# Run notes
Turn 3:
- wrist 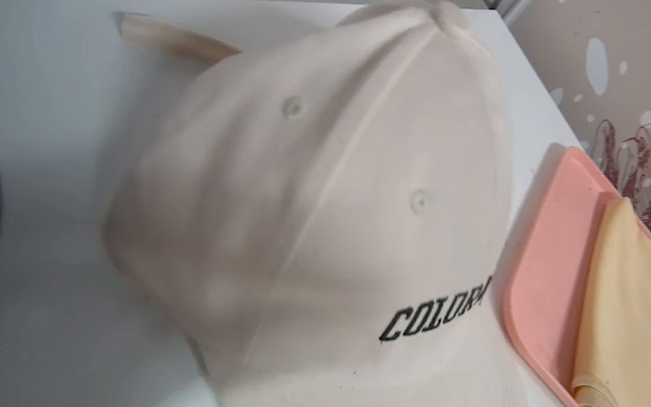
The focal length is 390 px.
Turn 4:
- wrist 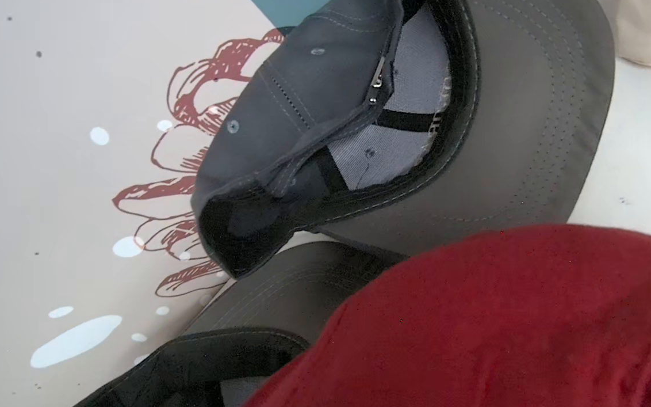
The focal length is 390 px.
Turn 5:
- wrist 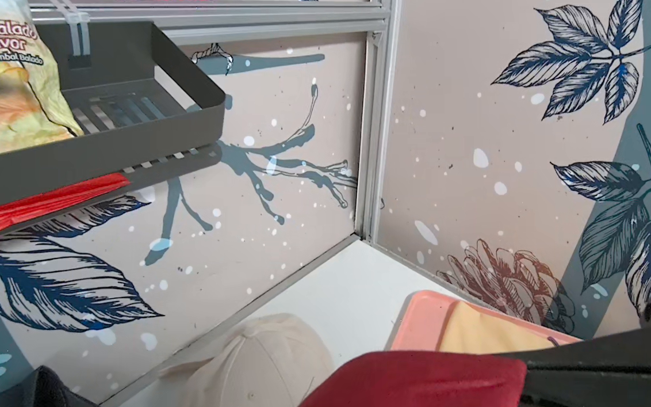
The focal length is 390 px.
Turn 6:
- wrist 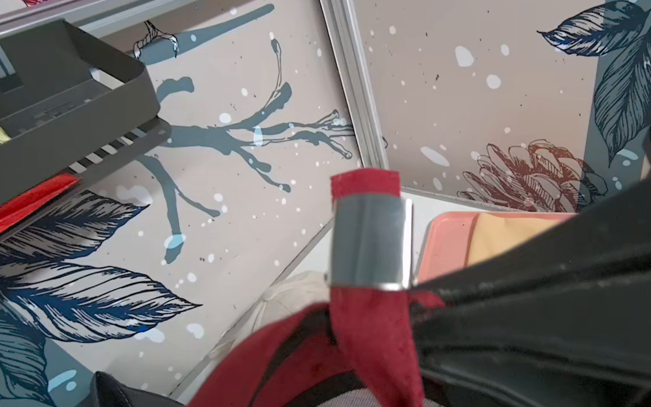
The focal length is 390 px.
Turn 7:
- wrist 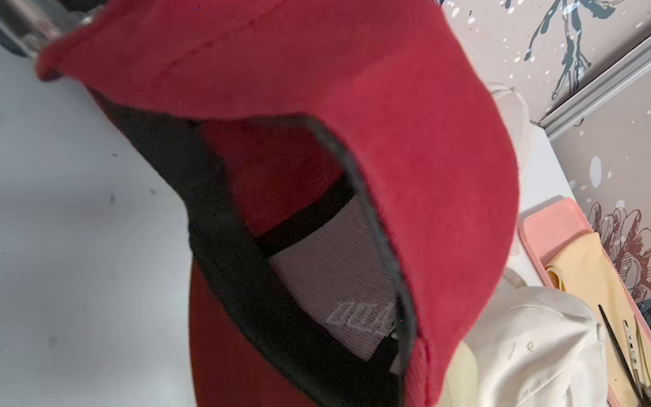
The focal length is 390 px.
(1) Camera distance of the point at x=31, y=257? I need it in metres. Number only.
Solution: 0.27
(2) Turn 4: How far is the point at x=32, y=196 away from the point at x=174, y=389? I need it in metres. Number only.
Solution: 0.15
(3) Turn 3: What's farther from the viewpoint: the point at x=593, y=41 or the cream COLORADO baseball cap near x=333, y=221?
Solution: point at x=593, y=41
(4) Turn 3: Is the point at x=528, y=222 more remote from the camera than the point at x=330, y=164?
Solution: yes
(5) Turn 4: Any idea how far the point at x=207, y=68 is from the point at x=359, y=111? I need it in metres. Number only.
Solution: 0.12
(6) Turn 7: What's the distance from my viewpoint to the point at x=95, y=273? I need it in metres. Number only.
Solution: 0.28
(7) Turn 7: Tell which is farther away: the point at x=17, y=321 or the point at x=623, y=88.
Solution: point at x=623, y=88
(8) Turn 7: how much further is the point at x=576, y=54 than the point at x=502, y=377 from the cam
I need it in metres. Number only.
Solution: 0.41
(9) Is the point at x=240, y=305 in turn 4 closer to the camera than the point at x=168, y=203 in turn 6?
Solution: yes
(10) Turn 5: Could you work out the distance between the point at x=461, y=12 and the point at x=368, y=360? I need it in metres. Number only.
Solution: 0.60
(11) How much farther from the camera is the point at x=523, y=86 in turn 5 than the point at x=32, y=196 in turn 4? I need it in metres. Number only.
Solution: 0.27
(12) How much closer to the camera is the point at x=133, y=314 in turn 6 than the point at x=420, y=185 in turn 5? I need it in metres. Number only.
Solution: 0.19
